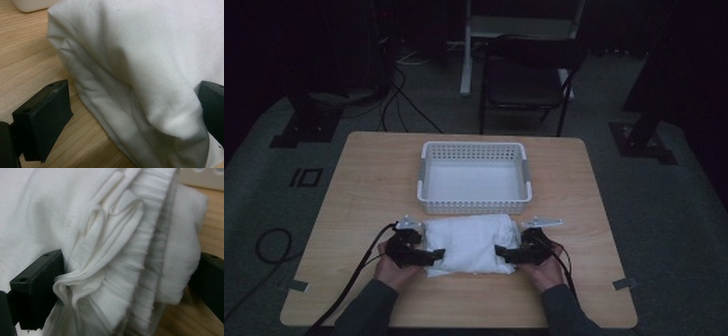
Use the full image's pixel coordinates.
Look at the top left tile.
(1) What's the 3D distance the cloth at [152, 70] to pixel [128, 64]?
Solution: about 0.011 m
(2) Please compare the cloth at [152, 70] and pixel [7, 80] and say which is nearer to the camera.
Solution: the cloth at [152, 70]
(3) Please compute the straight-line distance between pixel [208, 97] and pixel [183, 90].
Solution: about 0.019 m
(4) what depth is pixel [183, 90] at
Solution: about 0.065 m
